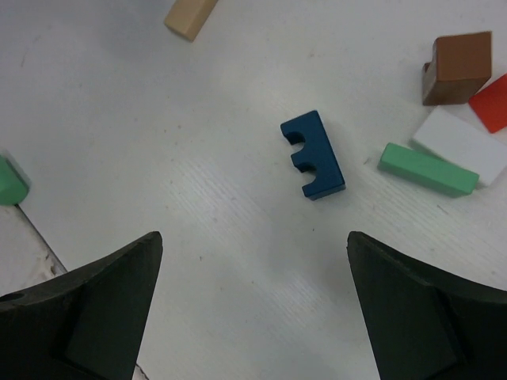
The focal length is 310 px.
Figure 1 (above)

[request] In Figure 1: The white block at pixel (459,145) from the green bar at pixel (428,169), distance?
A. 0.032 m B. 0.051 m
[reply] A. 0.032 m
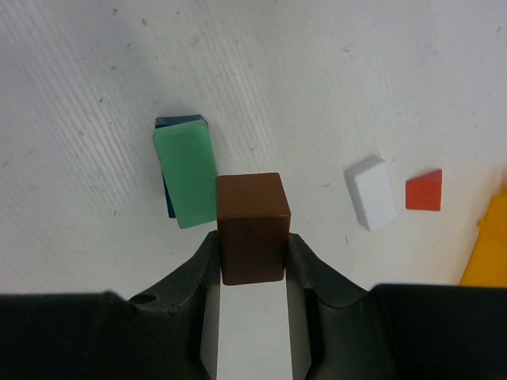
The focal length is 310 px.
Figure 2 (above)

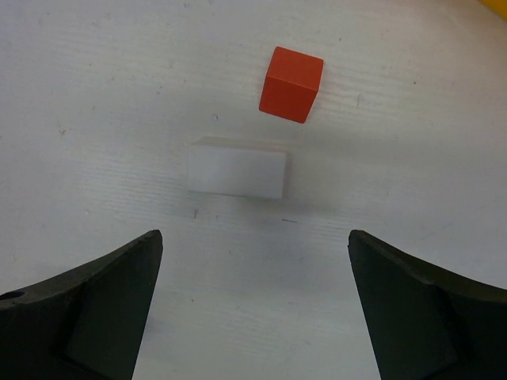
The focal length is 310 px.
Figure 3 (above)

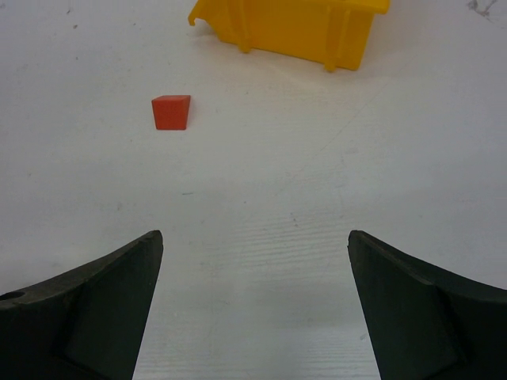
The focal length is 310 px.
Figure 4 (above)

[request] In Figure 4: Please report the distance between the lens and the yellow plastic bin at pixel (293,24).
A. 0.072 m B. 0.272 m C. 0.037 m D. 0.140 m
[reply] B. 0.272 m
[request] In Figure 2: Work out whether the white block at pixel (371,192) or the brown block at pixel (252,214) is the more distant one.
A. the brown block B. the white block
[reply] B. the white block
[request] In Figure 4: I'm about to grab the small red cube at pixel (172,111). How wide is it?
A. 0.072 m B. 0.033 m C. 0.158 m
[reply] B. 0.033 m
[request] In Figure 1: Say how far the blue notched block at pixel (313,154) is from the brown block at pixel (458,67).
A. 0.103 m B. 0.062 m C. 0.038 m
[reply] A. 0.103 m
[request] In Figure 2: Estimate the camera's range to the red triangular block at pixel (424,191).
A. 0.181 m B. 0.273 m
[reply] B. 0.273 m
